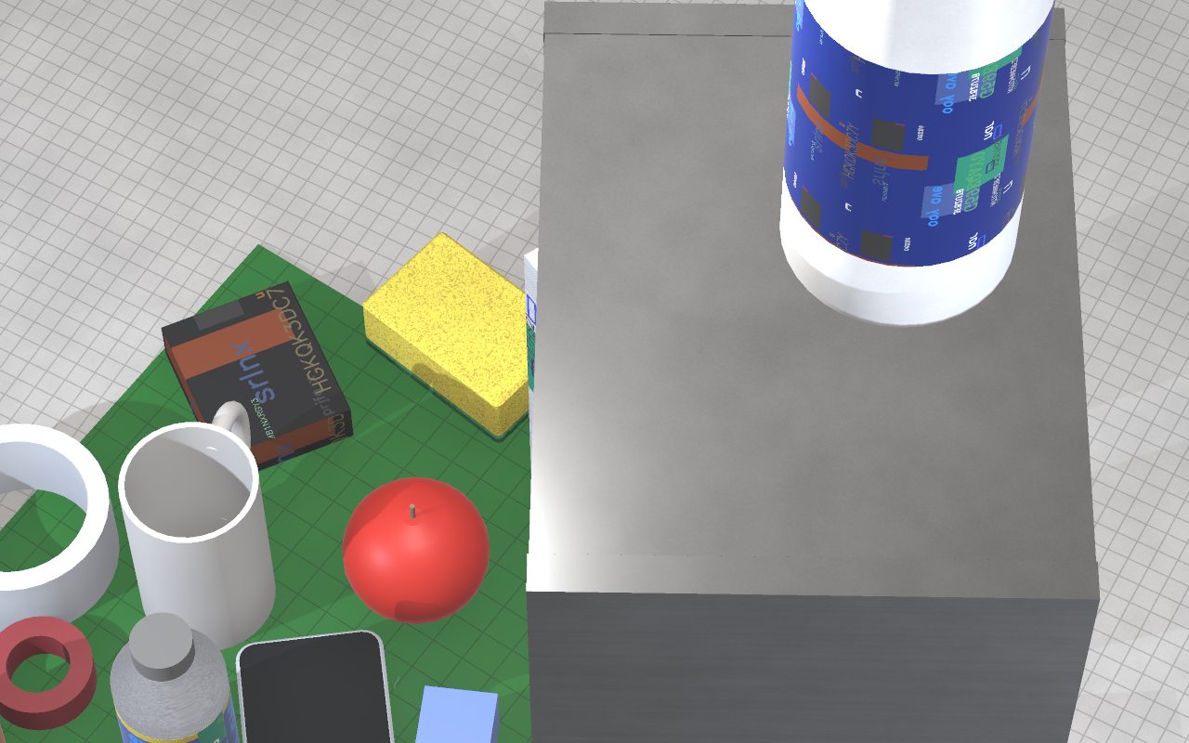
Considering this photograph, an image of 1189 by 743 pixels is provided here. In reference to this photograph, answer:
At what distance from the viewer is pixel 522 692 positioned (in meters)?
1.907

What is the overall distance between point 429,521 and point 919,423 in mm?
552

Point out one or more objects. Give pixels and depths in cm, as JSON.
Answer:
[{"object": "bottle", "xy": [172, 685], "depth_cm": 179.4}]

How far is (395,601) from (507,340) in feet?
0.544

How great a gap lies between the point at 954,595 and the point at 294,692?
2.083 ft

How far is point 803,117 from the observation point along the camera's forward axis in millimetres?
1325

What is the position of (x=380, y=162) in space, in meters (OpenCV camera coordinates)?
(-0.117, -0.114, 2.084)

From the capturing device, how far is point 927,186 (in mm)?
1316

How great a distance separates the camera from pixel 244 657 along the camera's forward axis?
6.263ft

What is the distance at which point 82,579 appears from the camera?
1.906 metres

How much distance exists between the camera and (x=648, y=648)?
53.87 inches

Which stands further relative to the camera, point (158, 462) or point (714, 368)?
point (158, 462)

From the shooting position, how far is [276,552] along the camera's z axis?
6.400 ft

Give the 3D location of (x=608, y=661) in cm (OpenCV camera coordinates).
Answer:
(0.5, 10.5, 137.7)

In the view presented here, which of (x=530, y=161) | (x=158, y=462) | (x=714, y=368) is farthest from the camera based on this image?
(x=530, y=161)

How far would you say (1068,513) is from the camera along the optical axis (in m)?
1.350

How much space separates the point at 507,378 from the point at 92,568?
234 millimetres

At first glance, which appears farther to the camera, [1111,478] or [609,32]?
[1111,478]
